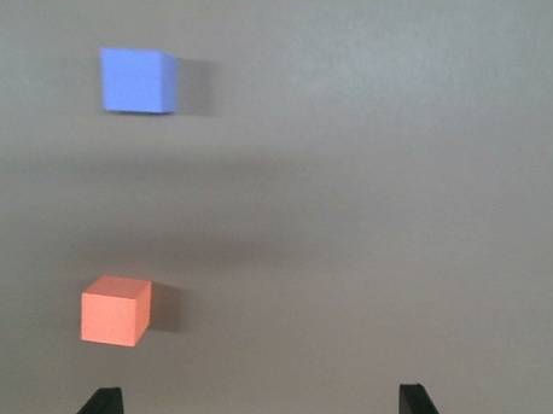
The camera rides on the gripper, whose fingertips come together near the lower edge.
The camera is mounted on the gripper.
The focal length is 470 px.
What advance is still needed to bring the fingertips level with the blue block near <138, 76>? -> ~32.5 cm
Left or right of the claw is the orange block near <116, 303>? -> left
How far left or right of the fingertips is the blue block near <138, 76>? -> left 14.1 cm
What's the vertical misalignment between the gripper heading and the blue block near <138, 76>, seen in the wrist cam? -> up 17.1 cm
